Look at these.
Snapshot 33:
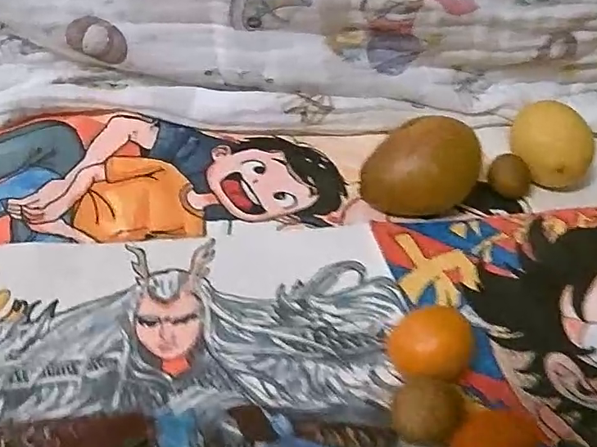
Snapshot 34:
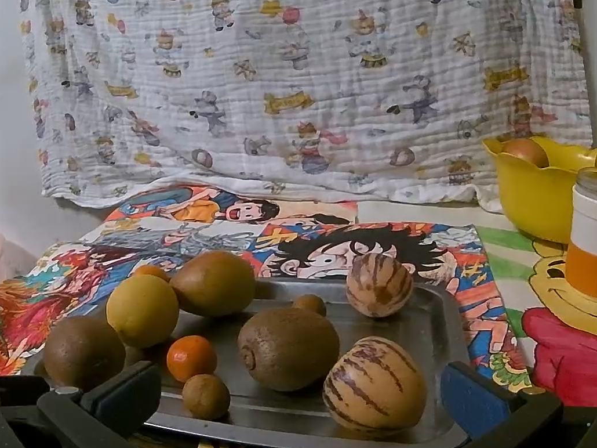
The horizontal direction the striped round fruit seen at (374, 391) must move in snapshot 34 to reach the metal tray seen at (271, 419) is left.
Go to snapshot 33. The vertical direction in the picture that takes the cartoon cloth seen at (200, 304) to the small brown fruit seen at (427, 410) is down.
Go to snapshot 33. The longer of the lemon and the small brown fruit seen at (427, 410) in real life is the lemon.
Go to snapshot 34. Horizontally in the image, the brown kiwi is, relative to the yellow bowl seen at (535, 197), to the left.
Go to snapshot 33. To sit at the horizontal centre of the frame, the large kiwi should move left.
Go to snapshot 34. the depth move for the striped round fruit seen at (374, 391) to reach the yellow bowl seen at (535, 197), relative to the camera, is farther
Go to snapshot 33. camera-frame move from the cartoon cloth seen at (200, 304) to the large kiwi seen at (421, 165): 105 mm to the right, 73 mm up and 46 mm forward
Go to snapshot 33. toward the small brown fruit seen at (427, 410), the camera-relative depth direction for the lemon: closer
